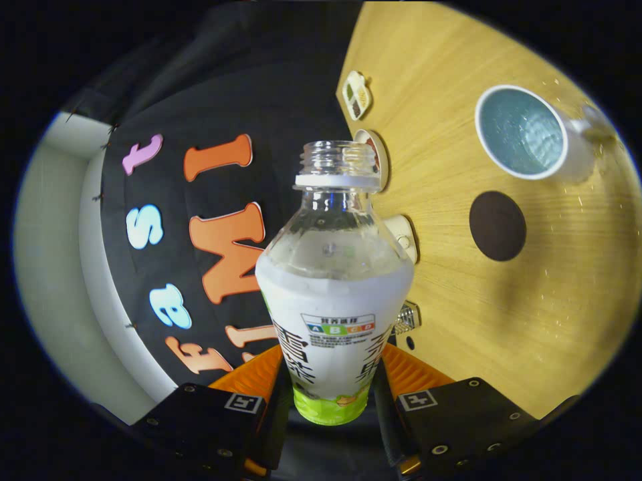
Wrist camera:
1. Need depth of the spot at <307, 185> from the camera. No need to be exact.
8 cm, roughly.
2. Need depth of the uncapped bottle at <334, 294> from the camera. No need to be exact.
7 cm, roughly.
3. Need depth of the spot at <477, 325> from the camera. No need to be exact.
29 cm, roughly.
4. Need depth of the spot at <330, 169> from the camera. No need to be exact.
8 cm, roughly.
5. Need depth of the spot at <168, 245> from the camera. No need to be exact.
72 cm, roughly.
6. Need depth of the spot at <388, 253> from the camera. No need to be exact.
8 cm, roughly.
